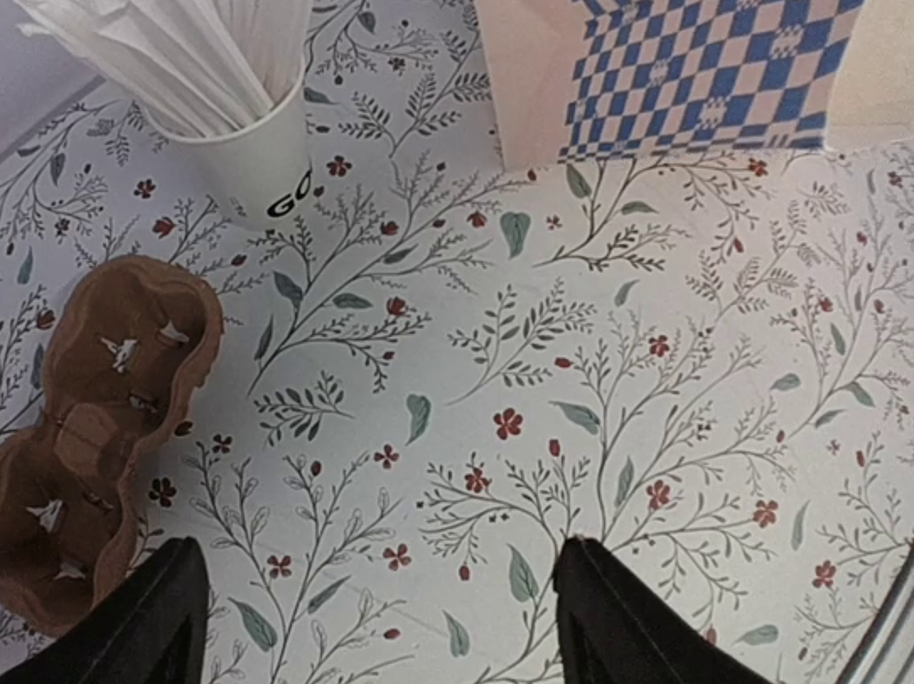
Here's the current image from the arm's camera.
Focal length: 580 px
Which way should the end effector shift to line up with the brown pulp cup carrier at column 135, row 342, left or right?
left
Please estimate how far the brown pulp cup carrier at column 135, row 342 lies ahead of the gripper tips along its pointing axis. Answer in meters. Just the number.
0.22
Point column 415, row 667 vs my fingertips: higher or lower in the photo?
lower
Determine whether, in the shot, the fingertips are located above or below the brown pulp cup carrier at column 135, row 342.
below
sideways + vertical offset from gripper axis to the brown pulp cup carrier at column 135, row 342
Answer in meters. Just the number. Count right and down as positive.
-0.15, 0.09
